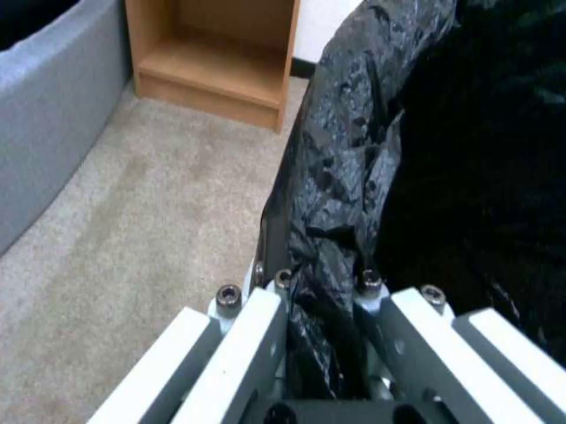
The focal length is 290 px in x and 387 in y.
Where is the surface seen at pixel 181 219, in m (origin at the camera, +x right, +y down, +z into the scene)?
(-0.197, 0.013, 0.555)

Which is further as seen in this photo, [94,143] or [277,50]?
[277,50]

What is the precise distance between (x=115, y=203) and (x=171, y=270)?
0.543 feet

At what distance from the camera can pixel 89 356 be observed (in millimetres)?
385

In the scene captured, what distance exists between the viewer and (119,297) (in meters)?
0.440

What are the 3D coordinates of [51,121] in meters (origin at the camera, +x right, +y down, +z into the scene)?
(-0.399, -0.114, 0.488)

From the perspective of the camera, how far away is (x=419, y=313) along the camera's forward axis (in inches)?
3.25

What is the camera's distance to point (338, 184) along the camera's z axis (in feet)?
0.354

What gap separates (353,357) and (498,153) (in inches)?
6.40

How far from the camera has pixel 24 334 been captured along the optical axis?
1.260 ft

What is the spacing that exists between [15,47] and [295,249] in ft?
1.879

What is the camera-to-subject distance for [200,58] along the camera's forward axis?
82.4cm

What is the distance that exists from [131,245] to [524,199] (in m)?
0.527

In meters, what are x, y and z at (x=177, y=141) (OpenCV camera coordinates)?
(-0.256, -0.124, 0.688)

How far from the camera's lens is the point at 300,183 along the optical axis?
0.357 ft

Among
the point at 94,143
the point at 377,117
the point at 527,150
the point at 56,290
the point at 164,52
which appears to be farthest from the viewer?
the point at 164,52

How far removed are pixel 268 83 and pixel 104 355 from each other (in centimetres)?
62.7

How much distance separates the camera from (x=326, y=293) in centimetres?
9.5

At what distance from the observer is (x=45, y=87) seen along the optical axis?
1.536ft

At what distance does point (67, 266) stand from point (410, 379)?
53.2 centimetres

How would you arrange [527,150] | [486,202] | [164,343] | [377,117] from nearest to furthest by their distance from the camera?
1. [164,343]
2. [377,117]
3. [527,150]
4. [486,202]

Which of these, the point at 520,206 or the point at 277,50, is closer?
the point at 520,206

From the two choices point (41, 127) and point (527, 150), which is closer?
point (527, 150)
